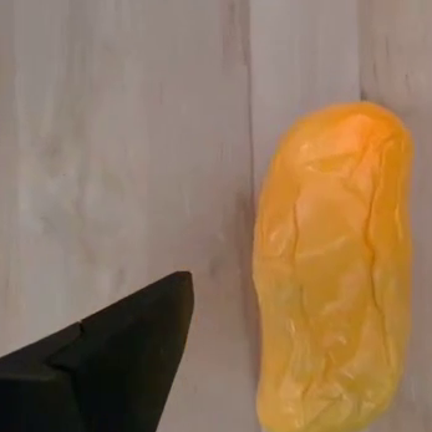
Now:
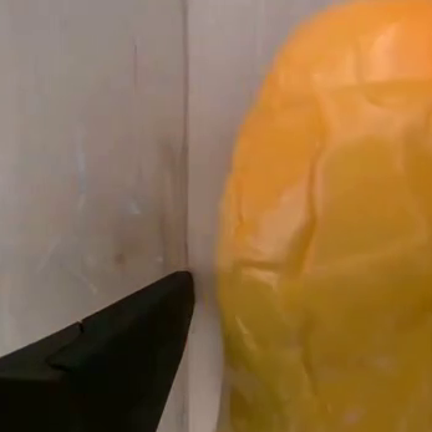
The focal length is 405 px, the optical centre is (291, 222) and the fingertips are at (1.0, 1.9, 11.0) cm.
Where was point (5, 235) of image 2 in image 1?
[140, 261]
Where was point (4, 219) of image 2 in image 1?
[140, 250]
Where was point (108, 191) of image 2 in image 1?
[205, 226]
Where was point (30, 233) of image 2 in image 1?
[156, 257]
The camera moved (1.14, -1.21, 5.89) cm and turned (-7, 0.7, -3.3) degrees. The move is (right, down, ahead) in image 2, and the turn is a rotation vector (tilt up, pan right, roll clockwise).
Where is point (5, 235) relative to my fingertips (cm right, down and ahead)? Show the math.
Same point in image 1: (140, 261)
Lens distortion: small
Without the rotation = (140, 261) rotated by (7, -0.7, 3.3) degrees = (134, 203)
Disparity in x = 134 - 5 = 129 px
Pixels from centre = 134 - 291 = -157 px
Depth = (focal length · move right - pixels from centre · move ahead) / disparity = (405 · 1.14 - (-157) · 5.89) / 129 = (461.7 - (-924.73)) / 129 = 1386.43 / 129 = 10.7 cm
Right of the camera = (x - centre x) · depth / focal length = (5 - 291) · 10.7 / 405 = -7.6 cm
Down from the camera = (y - centre y) · depth / focal length = (235 - 222) · 10.7 / 405 = 0.3 cm
From the fingertips = (right, down, depth) - fingertips = (-7.6, 0.3, 10.7) - (1.0, 1.9, 11.0) = (-8.6, -1.6, -0.3) cm
Is that point where the fingertips would close? no
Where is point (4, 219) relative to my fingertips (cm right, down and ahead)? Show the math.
Same point in image 1: (140, 250)
Lens distortion: small
Without the rotation = (140, 250) rotated by (7, -0.7, 3.3) degrees = (134, 192)
Disparity in x = 134 - 4 = 130 px
Pixels from centre = 134 - 291 = -157 px
Depth = (focal length · move right - pixels from centre · move ahead) / disparity = (405 · 1.14 - (-157) · 5.89) / 130 = (461.7 - (-924.73)) / 130 = 1386.43 / 130 = 10.7 cm
Right of the camera = (x - centre x) · depth / focal length = (4 - 291) · 10.7 / 405 = -7.6 cm
Down from the camera = (y - centre y) · depth / focal length = (219 - 222) · 10.7 / 405 = -0.1 cm
From the fingertips = (right, down, depth) - fingertips = (-7.6, -0.1, 10.7) - (1.0, 1.9, 11.0) = (-8.6, -2.0, -0.3) cm
Is that point where the fingertips would close? no
